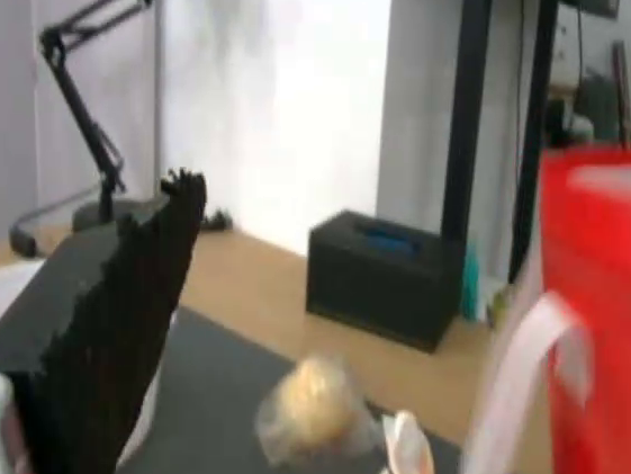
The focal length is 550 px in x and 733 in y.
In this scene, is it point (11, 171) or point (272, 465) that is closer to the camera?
point (272, 465)

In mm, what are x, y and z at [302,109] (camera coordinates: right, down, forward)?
(-21, -180, 1020)

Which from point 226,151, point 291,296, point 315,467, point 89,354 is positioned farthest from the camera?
point 226,151

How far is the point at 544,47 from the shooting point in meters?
1.352

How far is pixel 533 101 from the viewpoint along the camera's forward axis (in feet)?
4.539

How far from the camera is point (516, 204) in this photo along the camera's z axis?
1.447m

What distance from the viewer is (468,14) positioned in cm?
90.3

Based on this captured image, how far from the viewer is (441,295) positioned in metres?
0.753

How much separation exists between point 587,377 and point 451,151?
80.9 cm

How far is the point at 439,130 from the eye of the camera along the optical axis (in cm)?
108.9

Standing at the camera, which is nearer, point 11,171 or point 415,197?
point 415,197

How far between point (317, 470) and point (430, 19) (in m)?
0.685

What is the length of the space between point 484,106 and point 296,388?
0.856 metres

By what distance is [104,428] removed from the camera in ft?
0.294

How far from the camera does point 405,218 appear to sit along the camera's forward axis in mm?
1040

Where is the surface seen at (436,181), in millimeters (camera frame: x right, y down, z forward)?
(257, -89, 1118)

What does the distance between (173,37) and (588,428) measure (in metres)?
1.149

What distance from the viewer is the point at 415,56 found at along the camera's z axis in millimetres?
975

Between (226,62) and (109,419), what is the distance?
1078 mm

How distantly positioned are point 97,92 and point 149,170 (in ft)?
0.536

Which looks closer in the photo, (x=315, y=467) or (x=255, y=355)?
(x=315, y=467)

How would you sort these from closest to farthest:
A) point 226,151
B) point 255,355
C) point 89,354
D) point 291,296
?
1. point 89,354
2. point 255,355
3. point 291,296
4. point 226,151

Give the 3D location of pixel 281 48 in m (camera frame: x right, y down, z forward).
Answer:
(-0.060, -0.268, 1.032)
